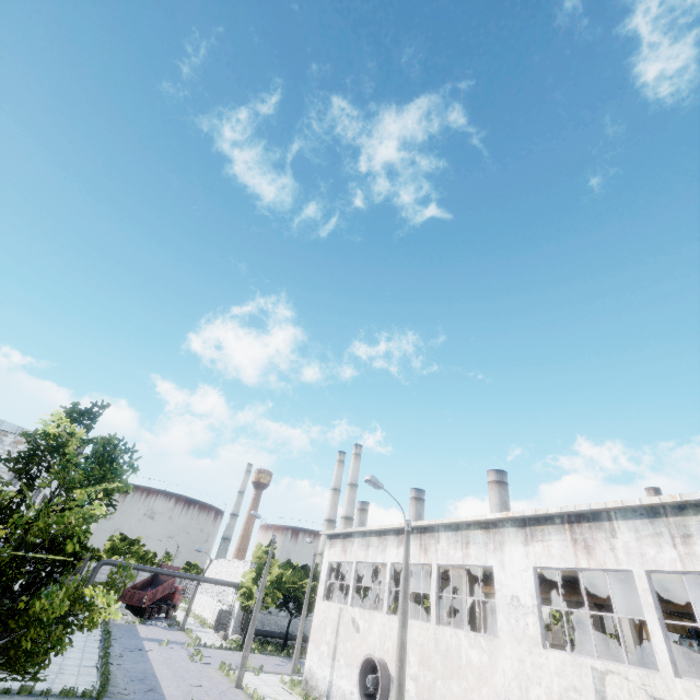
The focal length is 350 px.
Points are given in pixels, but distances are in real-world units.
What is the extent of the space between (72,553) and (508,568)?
16.0 meters

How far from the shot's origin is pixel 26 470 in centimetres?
878

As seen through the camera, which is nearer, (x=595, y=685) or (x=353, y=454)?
(x=595, y=685)

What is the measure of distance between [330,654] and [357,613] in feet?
11.8

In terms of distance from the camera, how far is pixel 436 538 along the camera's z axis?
19438 millimetres

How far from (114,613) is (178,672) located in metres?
22.3

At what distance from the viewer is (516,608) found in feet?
47.2

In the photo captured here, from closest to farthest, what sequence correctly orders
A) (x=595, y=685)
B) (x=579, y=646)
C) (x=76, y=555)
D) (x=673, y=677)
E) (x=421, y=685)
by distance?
(x=76, y=555) < (x=673, y=677) < (x=595, y=685) < (x=421, y=685) < (x=579, y=646)

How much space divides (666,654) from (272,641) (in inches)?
1825

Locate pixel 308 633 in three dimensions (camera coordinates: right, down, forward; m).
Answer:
(-5.32, 36.82, 45.41)

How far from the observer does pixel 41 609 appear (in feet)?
28.0

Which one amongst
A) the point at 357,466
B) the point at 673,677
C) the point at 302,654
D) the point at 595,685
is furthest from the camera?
the point at 357,466

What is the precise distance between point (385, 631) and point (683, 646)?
1380 cm

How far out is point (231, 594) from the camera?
4669cm

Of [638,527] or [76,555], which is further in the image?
[638,527]

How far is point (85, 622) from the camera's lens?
8.81 metres

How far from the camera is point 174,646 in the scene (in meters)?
31.3

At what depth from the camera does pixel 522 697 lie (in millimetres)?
12938

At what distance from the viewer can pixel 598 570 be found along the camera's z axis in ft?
41.6

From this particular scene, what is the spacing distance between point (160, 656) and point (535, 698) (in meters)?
28.1

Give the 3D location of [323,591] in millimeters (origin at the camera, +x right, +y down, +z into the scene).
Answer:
(-2049, 18443, 26766)

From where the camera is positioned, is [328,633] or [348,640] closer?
[348,640]

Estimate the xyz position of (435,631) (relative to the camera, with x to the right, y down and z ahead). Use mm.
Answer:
(4197, 13768, 17109)
